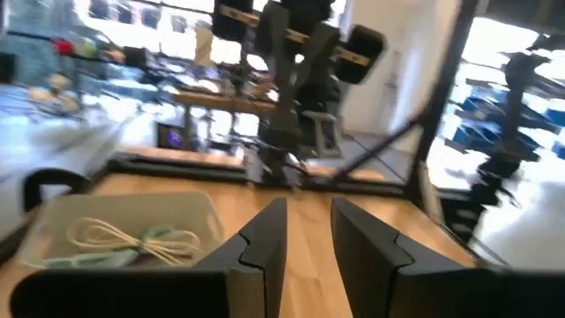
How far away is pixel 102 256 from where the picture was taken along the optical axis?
0.316 metres

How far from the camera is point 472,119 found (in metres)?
4.120

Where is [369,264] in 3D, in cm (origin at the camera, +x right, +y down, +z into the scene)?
(2.1, 2.5, 7.0)

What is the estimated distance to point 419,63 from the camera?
410.4 cm

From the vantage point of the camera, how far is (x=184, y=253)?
1.183 feet

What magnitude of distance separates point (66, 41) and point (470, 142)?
571.6 centimetres

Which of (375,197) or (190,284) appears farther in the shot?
(375,197)

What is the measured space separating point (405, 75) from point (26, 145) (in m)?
4.709

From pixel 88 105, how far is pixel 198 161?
4.165 m

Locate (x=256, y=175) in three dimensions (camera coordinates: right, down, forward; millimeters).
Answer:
(-66, 32, 674)

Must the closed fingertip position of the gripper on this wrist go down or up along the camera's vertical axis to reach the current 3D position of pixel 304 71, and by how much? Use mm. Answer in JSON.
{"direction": "up", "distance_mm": 121}

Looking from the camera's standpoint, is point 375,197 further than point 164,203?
Yes

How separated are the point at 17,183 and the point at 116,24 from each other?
2739mm

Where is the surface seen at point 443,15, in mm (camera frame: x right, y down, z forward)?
(2164, -1986, 3843)

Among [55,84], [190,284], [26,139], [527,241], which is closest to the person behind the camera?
[190,284]

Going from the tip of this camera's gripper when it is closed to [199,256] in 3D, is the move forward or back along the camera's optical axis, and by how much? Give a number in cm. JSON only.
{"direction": "forward", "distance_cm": 23.5}

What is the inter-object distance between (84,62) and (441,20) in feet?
16.039

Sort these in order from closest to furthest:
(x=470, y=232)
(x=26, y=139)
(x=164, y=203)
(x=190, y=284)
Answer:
(x=190, y=284) < (x=164, y=203) < (x=470, y=232) < (x=26, y=139)

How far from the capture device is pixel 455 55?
625mm

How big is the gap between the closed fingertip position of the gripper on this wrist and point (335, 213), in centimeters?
1.4

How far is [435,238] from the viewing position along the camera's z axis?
1.894ft

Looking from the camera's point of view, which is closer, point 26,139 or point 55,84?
point 26,139

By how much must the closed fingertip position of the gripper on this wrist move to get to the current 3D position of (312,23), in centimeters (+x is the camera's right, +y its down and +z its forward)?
(2.0, -16.7, 19.5)

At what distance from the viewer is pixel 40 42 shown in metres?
3.939

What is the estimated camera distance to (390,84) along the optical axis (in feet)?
14.281

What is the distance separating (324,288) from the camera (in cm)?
40.2

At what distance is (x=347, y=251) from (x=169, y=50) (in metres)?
4.512
